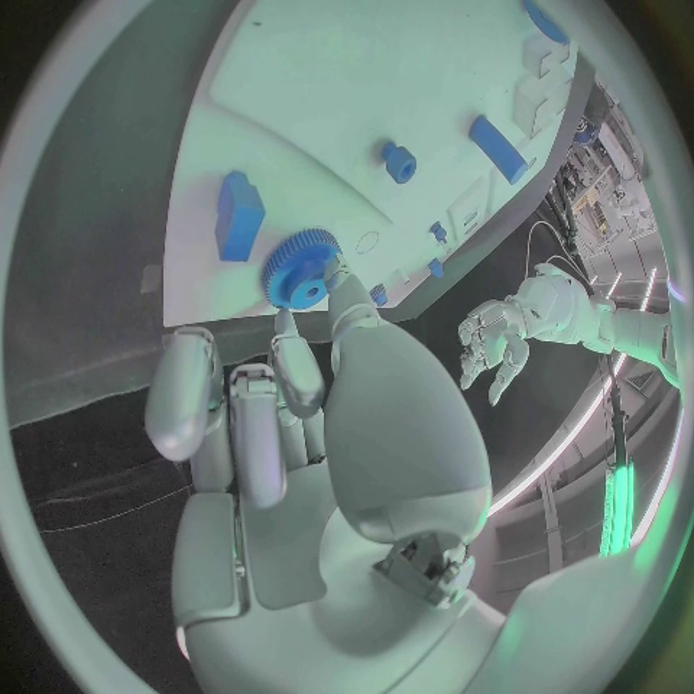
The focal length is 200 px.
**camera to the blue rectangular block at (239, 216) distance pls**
~0.057 metres

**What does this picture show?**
A robot hand reaches toward a blue toothed wheel on a pale surface scattered with other blue parts, while a second robot hand hovers to the right.

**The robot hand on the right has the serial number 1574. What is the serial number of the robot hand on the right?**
The serial number of the robot hand on the right is 1574.

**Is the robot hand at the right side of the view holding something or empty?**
The robot hand on the right is empty.

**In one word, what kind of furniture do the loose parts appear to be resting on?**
Table

